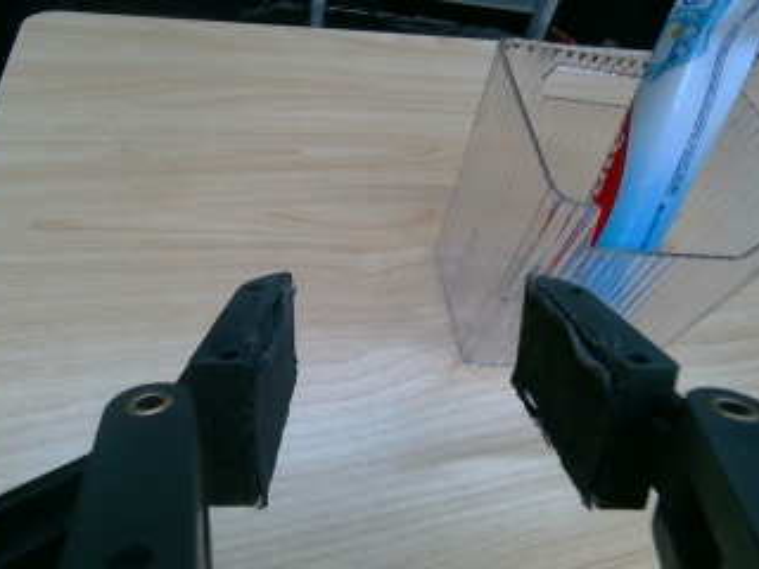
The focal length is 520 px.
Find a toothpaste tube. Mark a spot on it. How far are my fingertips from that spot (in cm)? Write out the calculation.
Where the fingertips would meet: at (402, 319), depth ≈ 11.4 cm
Toothpaste tube: at (715, 34), depth ≈ 19.5 cm
Forward = object depth − fingertip depth = 19.5 − 11.4 = 8.1 cm
Right of the fingertips ≈ 12.6 cm
Down from the fingertips ≈ -10.3 cm
Straight-line distance = √(forward² + right² + down²) = √(8.1² + 12.6² + (-10.3)²) = 18.2 cm
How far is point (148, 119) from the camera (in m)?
0.323
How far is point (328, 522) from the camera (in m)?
0.190
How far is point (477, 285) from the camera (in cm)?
22.6
